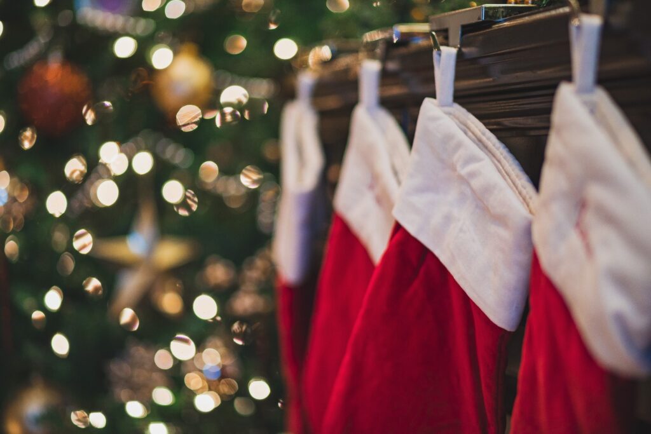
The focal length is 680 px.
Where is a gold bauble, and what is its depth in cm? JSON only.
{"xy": [183, 81], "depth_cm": 69.7}
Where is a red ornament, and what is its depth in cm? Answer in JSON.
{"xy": [53, 96], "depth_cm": 74.5}
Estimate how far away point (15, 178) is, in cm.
82.5
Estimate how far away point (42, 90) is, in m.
0.746
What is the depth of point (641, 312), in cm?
26.1
